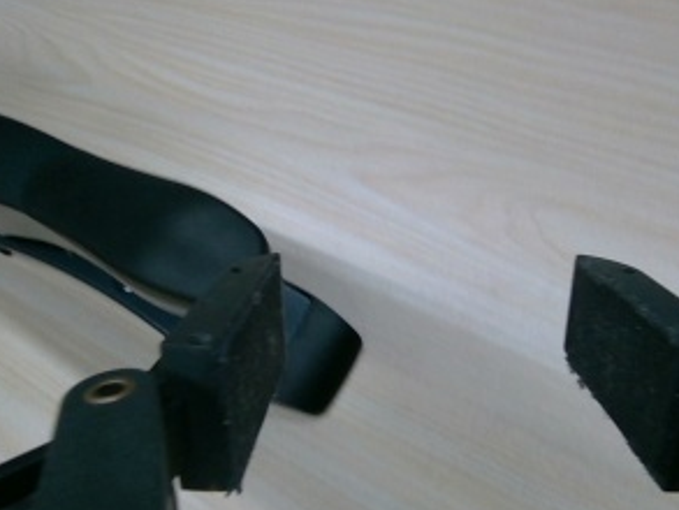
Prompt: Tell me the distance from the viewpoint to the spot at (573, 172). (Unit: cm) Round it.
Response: It's roughly 24 cm from the lens.

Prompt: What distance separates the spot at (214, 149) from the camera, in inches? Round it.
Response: I'd estimate 11 in.

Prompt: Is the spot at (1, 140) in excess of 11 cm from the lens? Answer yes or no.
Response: yes

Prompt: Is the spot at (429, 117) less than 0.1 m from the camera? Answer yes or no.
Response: no

